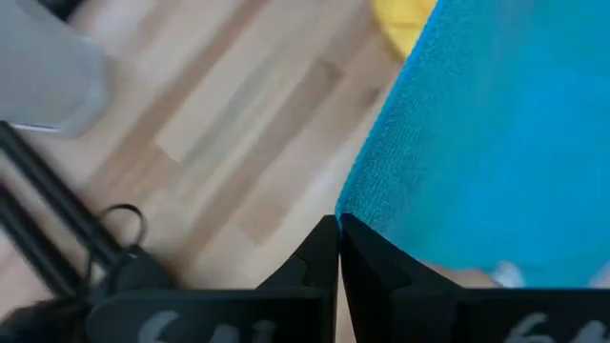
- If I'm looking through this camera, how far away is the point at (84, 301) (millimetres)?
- About 221 mm
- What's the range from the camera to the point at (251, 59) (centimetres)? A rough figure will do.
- About 34 cm
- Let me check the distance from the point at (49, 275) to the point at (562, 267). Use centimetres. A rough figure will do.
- About 48 cm
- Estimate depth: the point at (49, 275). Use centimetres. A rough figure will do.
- About 32 cm
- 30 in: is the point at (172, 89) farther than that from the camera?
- No
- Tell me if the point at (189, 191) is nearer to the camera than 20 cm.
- No
